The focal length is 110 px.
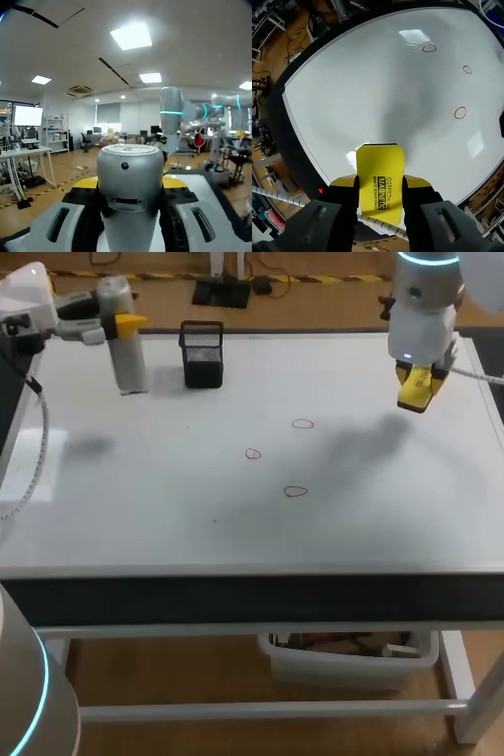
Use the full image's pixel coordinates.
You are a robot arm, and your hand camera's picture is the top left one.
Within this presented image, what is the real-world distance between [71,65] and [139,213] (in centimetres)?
304.9

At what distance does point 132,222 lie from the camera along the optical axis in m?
0.060

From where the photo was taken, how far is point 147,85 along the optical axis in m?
3.828

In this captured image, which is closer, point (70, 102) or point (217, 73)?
point (217, 73)

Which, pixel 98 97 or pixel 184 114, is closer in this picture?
pixel 184 114

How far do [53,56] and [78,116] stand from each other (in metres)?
3.799

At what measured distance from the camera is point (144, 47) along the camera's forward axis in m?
1.773

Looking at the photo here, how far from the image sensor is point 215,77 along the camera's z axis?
7.742ft

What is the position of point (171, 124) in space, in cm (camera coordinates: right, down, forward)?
(18.7, -0.6, 42.8)

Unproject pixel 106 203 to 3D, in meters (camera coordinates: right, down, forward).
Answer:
(-0.015, 0.058, 0.068)

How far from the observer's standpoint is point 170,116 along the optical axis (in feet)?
1.400

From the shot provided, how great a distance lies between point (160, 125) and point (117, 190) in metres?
0.445

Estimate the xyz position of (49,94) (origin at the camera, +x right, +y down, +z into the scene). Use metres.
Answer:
(-3.337, -1.380, 3.879)

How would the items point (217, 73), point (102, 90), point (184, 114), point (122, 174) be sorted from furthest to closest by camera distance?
point (102, 90), point (217, 73), point (184, 114), point (122, 174)

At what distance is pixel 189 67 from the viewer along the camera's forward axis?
2.283m

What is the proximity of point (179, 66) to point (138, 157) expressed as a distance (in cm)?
305.0

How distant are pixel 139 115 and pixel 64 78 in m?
3.471

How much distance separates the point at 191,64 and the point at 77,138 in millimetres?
5480

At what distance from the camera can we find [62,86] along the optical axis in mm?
3380

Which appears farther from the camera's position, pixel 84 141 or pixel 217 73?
pixel 84 141

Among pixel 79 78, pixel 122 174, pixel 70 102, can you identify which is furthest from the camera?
pixel 70 102

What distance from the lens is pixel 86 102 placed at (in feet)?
17.537

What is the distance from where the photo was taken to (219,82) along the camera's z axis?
255.6cm
